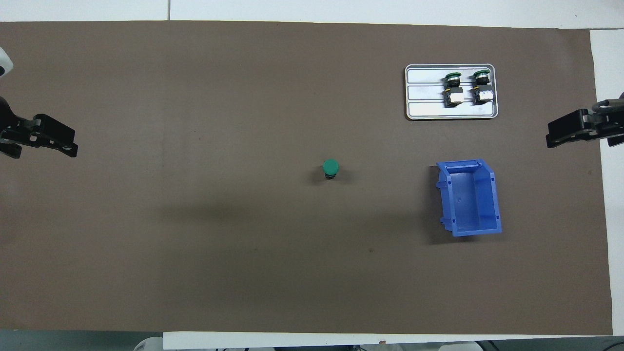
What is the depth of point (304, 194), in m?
0.847
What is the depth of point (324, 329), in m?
0.816
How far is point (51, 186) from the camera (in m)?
0.846
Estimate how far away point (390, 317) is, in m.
0.819
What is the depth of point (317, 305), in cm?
82.2
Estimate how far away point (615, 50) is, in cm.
88.5
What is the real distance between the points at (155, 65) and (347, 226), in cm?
65.4
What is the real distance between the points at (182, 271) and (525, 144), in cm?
93.0
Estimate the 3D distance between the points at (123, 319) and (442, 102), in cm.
96.6
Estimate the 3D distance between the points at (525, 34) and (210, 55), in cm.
83.8
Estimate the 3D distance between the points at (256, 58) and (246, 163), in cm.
27.9
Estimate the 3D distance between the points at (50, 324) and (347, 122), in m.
0.887
